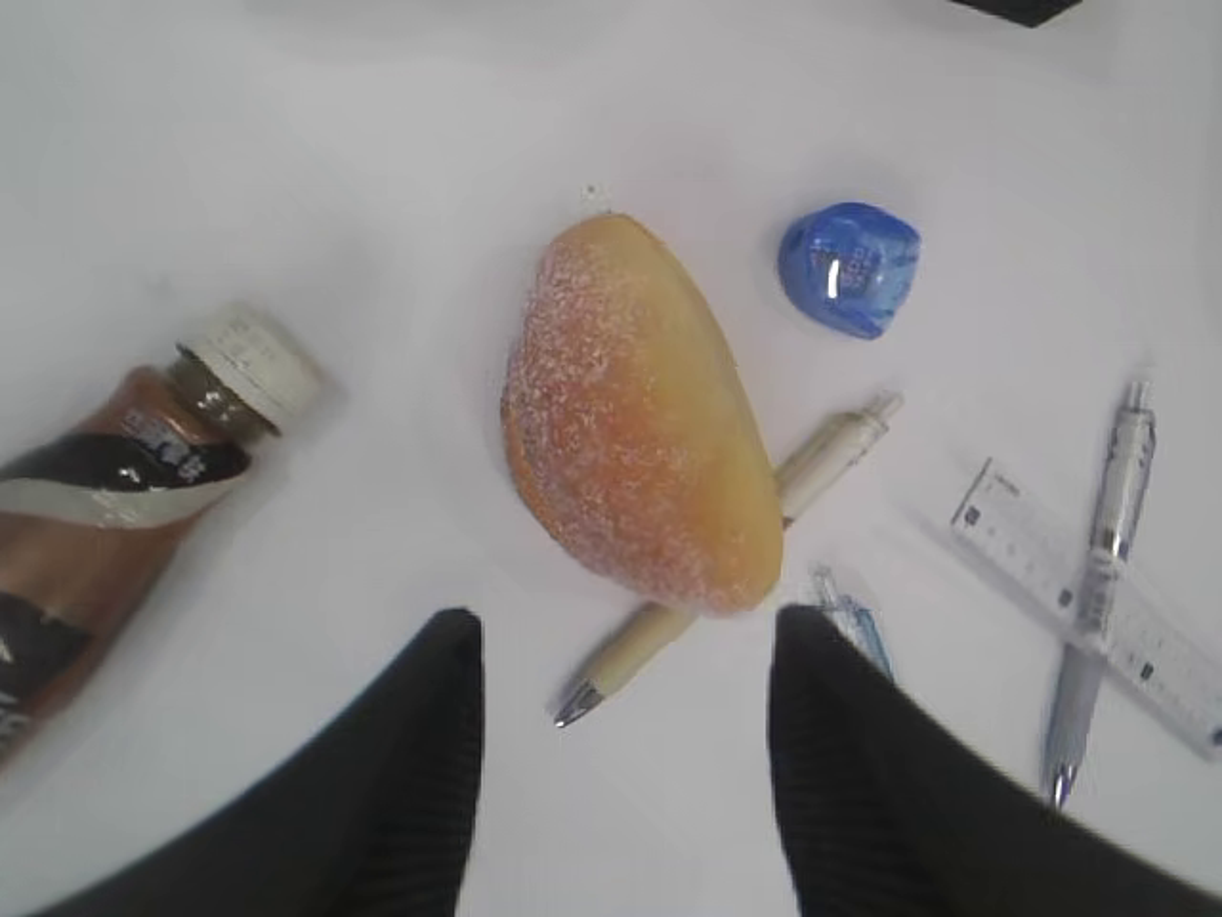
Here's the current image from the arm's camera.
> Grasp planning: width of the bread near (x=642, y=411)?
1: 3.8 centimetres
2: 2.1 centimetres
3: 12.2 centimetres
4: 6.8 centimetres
4
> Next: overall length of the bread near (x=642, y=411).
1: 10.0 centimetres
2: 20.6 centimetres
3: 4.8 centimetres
1
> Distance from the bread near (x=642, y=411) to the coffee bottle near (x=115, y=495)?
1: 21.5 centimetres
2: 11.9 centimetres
2
